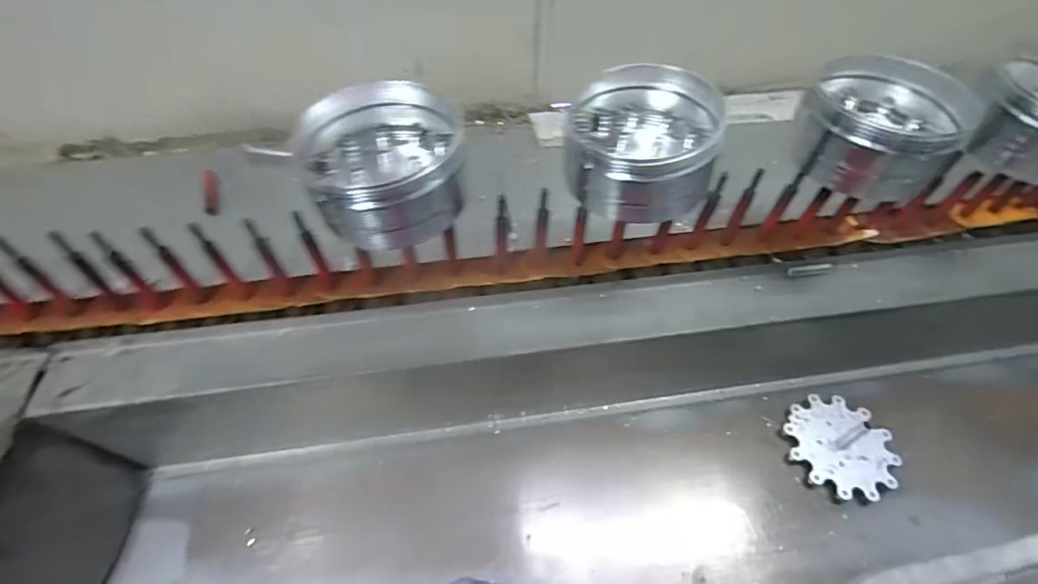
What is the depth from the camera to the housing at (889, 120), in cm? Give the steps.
Edge pixels: (796, 116), (982, 116)
Physical size across the view ≈ 21.3 cm
Size in the image = 982 − 796 = 186 px
Focal length ≈ 510 px
Depth = focal length × physical size / size in the image = 510 × 21.3 / 186 = 58.4 cm
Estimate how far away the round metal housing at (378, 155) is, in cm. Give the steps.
Edge pixels: (292, 157), (464, 157)
Physical size across the view ≈ 17.5 cm
Size in the image = 464 − 292 = 172 px
Depth = focal length × physical size / size in the image = 510 × 17.5 / 172 = 51.9 cm
